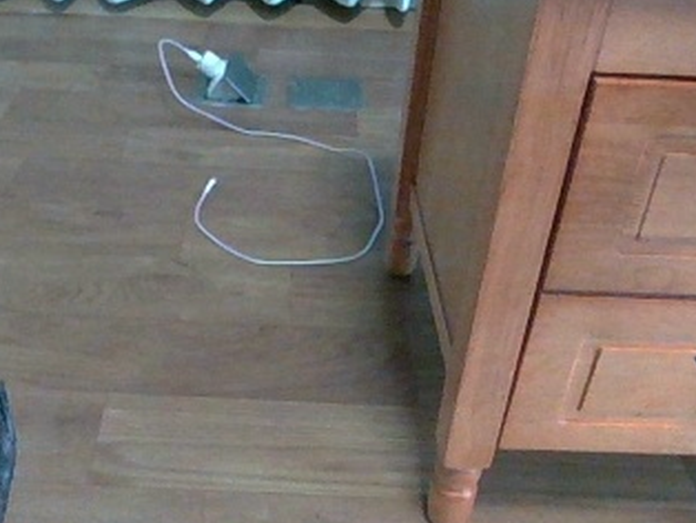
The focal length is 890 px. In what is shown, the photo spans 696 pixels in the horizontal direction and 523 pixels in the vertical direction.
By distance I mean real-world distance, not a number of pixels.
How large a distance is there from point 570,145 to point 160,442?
0.475 m

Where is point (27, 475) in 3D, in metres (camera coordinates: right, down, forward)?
(-0.281, 0.188, 0.759)

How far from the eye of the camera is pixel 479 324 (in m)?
0.597

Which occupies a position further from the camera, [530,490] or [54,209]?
[54,209]

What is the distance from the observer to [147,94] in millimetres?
1410

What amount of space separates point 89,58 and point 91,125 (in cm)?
26.4

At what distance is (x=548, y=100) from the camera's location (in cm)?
50.0

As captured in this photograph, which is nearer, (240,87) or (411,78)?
(411,78)

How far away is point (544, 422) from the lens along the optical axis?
2.164 ft

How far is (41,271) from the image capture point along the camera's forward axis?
1.001 metres

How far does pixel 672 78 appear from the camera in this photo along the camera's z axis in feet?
1.644

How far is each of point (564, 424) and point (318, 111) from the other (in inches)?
33.09

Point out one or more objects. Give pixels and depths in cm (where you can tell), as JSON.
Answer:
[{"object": "white plug", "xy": [213, 65], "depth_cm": 144.5}, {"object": "thin white cable", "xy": [295, 138]}]

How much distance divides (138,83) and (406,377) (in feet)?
2.598

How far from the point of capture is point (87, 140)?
126.8cm

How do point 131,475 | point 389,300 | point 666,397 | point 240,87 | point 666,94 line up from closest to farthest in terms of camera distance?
point 666,94 → point 666,397 → point 131,475 → point 389,300 → point 240,87

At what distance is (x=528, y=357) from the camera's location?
61.8 centimetres

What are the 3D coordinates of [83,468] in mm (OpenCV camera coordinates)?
(-234, 183, 769)
